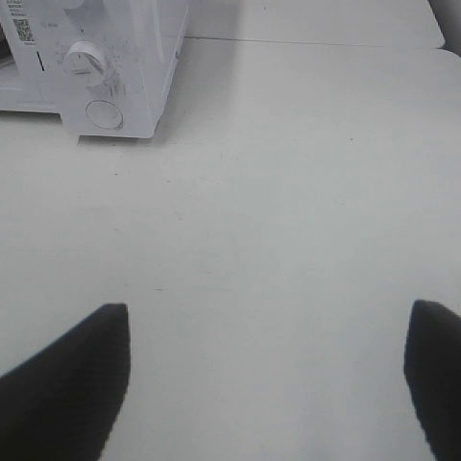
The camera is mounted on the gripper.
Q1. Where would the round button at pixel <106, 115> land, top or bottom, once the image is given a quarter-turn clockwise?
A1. top

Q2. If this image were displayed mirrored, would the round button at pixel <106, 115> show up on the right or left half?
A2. right

